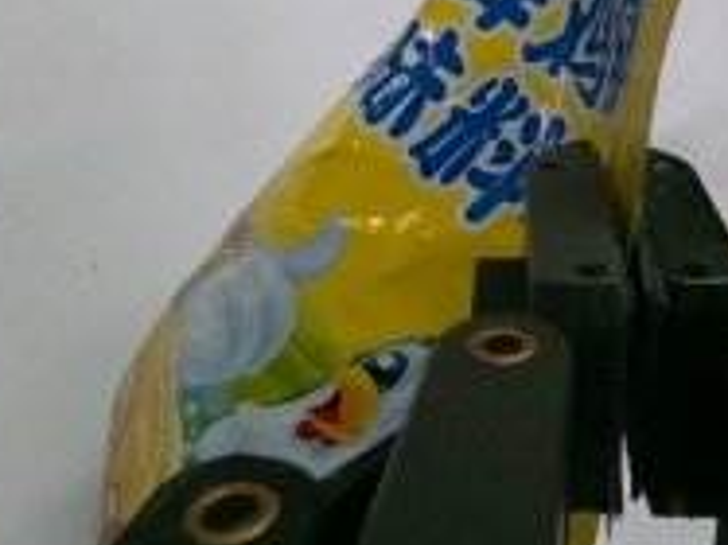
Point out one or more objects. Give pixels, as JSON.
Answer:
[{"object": "pouch", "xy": [473, 107]}]

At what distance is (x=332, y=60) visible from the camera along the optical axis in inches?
11.58

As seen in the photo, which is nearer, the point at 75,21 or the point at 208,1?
the point at 75,21

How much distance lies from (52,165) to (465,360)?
19.3cm

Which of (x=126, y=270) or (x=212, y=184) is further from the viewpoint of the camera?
(x=212, y=184)

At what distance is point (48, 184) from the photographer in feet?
0.777

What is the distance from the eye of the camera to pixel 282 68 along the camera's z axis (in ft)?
0.932

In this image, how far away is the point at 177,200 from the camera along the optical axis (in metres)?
0.248

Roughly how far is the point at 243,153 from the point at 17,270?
71mm

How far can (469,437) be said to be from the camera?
0.208 ft

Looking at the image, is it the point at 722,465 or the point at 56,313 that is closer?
the point at 722,465

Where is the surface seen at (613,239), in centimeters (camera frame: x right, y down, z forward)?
(2.6, -0.3, 8.7)

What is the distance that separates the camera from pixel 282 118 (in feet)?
0.902

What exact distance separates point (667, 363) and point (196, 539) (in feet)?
0.148

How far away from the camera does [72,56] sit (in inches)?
10.09

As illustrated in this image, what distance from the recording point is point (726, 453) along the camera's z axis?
0.255 feet

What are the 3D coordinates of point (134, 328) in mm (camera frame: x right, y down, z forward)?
(-56, 14, 228)

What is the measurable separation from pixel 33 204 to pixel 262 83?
0.081m
